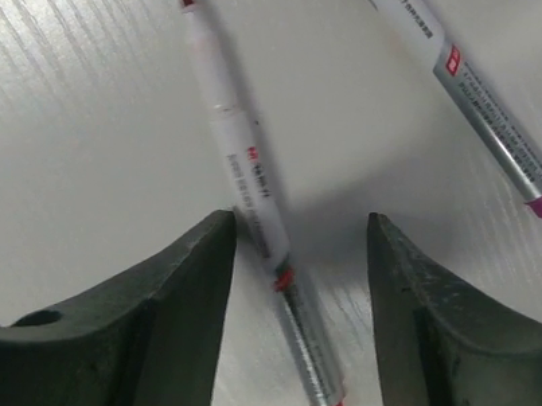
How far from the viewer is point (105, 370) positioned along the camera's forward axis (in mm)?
66

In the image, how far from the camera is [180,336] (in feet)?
0.326

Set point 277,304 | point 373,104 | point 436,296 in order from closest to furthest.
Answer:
point 436,296
point 373,104
point 277,304

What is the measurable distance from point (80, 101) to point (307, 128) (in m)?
0.063

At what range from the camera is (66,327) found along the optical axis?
0.075 meters

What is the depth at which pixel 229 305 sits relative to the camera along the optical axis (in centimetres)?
16.4

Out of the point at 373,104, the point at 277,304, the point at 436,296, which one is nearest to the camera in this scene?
the point at 436,296

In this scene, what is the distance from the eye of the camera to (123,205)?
156 mm

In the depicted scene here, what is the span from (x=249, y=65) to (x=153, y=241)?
59 mm

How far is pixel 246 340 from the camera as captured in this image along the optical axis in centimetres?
16.7

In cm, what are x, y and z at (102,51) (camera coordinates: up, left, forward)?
(4.0, 4.5, 14.2)

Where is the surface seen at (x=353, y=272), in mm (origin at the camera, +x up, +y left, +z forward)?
(-20, -24, 155)

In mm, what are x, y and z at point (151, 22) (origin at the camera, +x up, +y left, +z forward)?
(47, 31, 138)

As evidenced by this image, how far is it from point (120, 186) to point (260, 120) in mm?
45

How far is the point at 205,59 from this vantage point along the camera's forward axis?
0.138 meters

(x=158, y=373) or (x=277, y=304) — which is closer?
(x=158, y=373)

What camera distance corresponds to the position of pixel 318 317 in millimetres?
161

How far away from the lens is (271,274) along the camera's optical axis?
0.155 m

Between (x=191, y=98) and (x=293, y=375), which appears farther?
(x=293, y=375)

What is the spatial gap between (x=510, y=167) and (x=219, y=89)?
7.9cm

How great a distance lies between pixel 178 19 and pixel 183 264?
6.8 cm

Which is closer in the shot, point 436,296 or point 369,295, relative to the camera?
point 436,296

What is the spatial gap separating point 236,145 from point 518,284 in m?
0.091
